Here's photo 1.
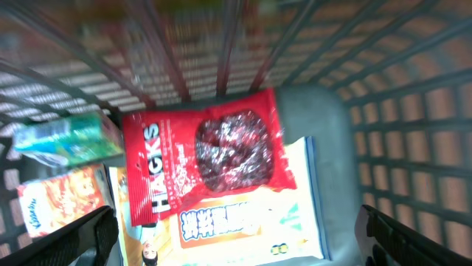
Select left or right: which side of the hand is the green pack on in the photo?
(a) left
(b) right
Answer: a
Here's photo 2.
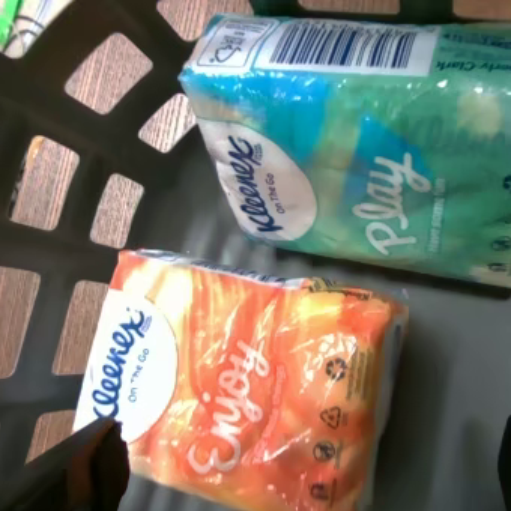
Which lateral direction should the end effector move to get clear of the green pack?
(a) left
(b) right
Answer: a
